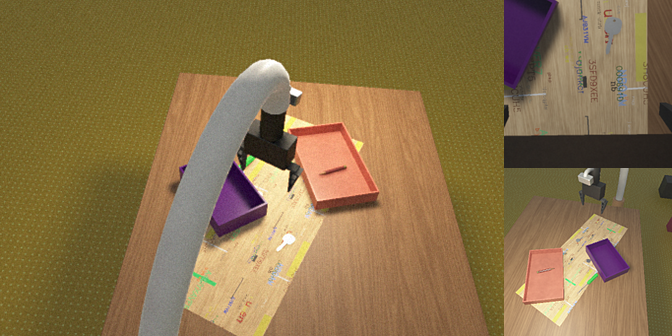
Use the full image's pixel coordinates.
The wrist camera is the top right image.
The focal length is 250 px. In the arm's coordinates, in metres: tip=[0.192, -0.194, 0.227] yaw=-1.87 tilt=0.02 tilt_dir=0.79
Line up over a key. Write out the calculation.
Key: at (612, 29)
Spot straight below the gripper: (576, 54)
Gap right in the picture ≈ 0.056 m
Gap up in the picture ≈ 0.037 m
Picture right, in the arm's axes = (cos(yaw), sin(yaw)) = (cos(-1.87), sin(-1.87)) = (-0.295, -0.956)
Picture up, in the arm's axes = (-sin(yaw), cos(yaw)) = (0.956, -0.295)
Move = gap right × picture right + gap up × picture up = 0.056 × (-0.295, -0.956) + 0.037 × (0.956, -0.295) = (0.019, -0.064) m
Target = tip + move = (0.192, -0.194) + (0.019, -0.064) = (0.211, -0.258) m
Length of the move = √(0.019² + (-0.064)²) = 0.067 m
Already lined up (within 0.02 m)? 0.067 ≥ 0.02, so no
